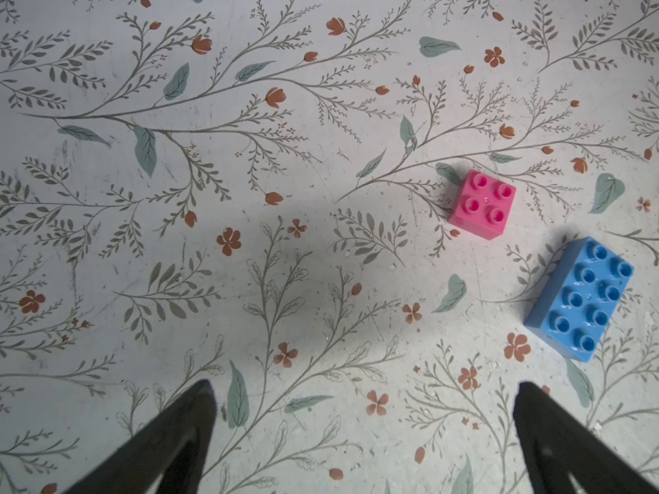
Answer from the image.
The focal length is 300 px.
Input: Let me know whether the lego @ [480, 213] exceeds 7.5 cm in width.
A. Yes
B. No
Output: B
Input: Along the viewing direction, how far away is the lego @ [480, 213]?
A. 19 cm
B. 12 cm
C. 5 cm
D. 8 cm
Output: A
